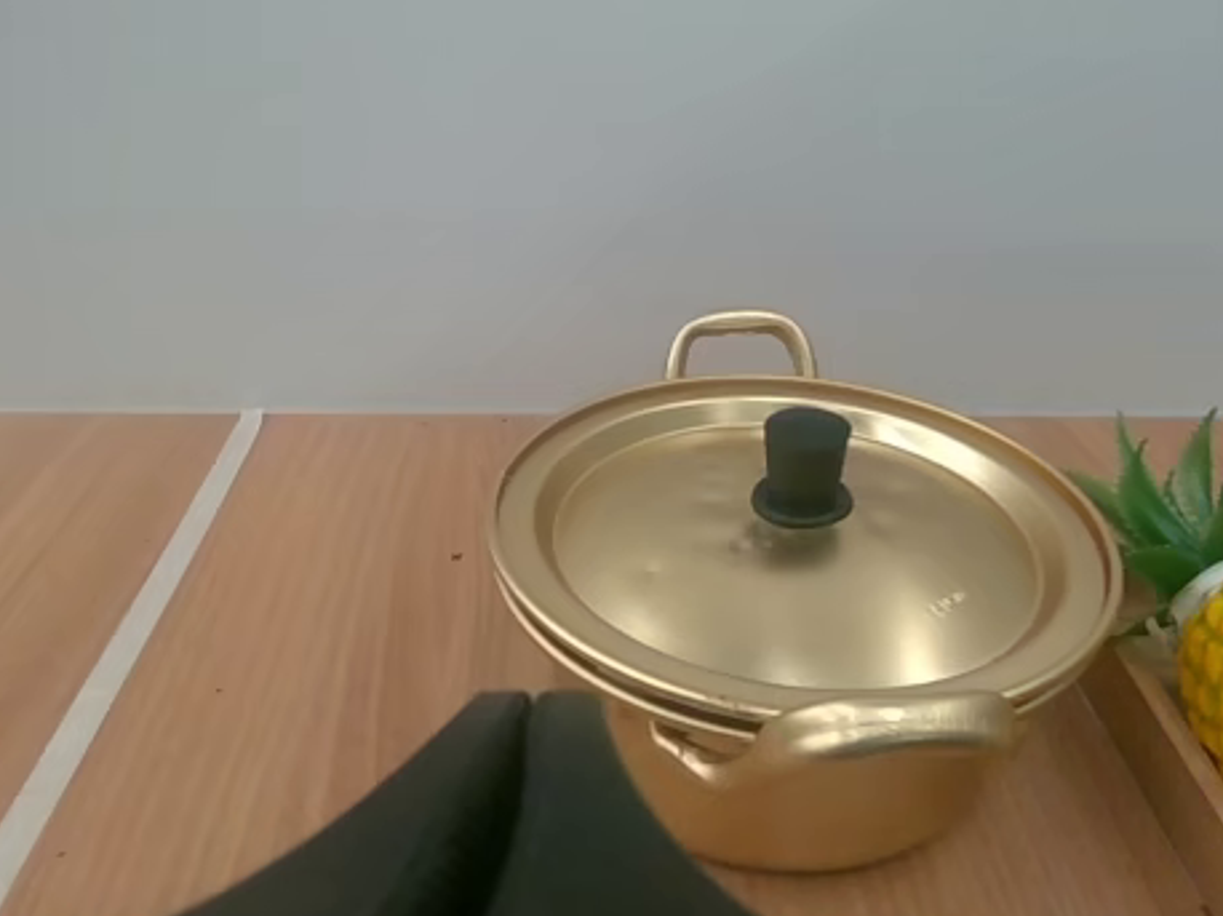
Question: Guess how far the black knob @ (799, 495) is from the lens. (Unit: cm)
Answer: Estimated at 27.8 cm.

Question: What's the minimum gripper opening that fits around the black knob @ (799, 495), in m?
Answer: About 0.020 m.

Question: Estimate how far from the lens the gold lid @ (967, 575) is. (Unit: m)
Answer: It's 0.273 m away.

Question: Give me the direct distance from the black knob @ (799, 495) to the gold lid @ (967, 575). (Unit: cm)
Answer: It comes to 4.9 cm.

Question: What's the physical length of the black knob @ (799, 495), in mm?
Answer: Around 33 mm, longest side.

